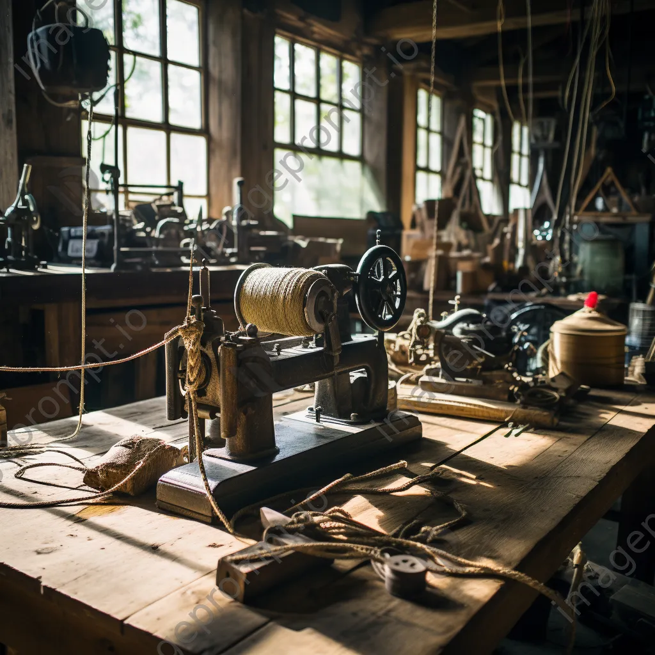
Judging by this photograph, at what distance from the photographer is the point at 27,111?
4.52 metres

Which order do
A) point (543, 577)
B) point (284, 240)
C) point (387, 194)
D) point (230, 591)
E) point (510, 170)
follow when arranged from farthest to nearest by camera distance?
1. point (510, 170)
2. point (387, 194)
3. point (284, 240)
4. point (543, 577)
5. point (230, 591)

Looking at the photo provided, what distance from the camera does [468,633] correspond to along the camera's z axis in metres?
1.22

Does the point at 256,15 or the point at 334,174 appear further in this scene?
the point at 334,174

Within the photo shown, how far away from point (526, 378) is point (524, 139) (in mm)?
12238

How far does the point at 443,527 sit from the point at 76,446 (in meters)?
1.18

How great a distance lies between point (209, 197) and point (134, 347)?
91.7 inches

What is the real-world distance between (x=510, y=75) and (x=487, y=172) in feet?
7.64

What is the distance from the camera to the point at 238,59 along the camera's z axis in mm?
6152

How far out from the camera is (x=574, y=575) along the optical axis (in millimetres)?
2770

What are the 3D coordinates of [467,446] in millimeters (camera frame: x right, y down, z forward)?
(453, 384, 2285)

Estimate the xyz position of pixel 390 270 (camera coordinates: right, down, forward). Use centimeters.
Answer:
(20, -18, 227)

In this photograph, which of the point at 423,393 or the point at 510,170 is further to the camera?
the point at 510,170

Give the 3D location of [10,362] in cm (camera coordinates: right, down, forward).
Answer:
(-171, 19, 383)

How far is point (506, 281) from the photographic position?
22.0 ft

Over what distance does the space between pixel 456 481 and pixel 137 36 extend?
4697 mm

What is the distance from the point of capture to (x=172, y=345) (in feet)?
5.80

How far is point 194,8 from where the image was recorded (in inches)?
235

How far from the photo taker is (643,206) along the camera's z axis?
8.41m

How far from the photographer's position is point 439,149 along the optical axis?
10.6 m

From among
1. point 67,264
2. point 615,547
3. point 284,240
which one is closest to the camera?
point 615,547

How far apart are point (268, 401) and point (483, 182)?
11278 mm

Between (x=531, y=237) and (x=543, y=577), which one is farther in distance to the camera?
(x=531, y=237)
